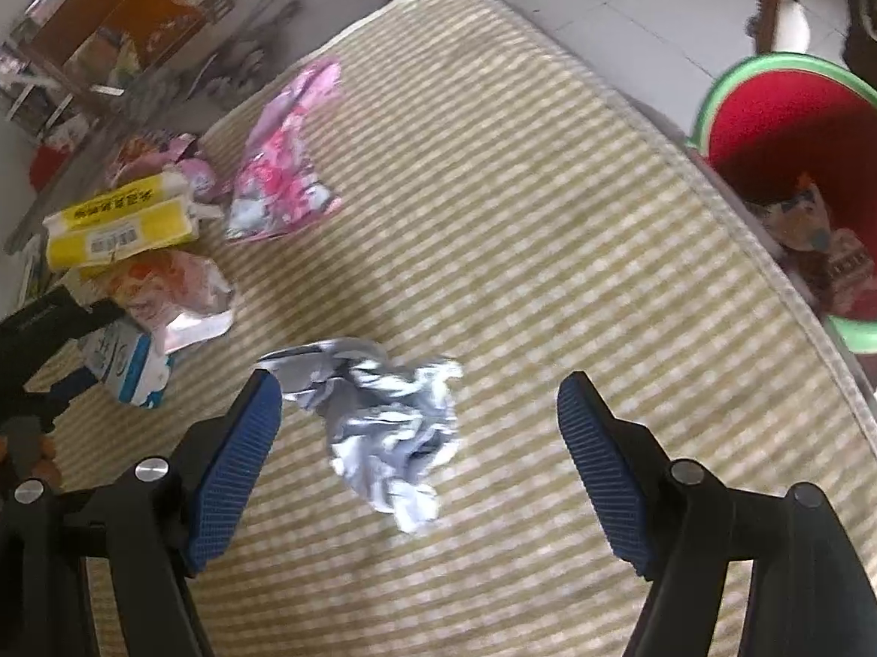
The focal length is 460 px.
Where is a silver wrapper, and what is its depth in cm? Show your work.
Pixel: (389, 418)
Opposite edges: (328, 452), (453, 360)
Size in pixels = sqrt((453 - 328)^2 + (452 - 360)^2) = 155 px
Real size: about 5.9 cm
Distance from the camera = focal length * real size / size in pixels = 460 * 5.9 / 155 = 17.5 cm
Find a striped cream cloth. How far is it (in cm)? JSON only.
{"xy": [520, 228], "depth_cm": 22.7}
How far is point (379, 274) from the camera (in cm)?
25.1
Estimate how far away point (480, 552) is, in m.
0.171
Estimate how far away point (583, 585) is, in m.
0.147
